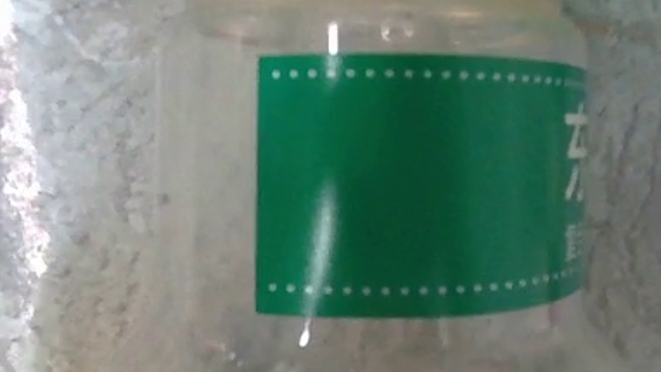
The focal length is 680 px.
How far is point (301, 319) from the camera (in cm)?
7.0
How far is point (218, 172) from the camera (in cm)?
7.5
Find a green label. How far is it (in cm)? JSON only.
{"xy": [419, 179], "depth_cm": 6.7}
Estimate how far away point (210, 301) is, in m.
0.08
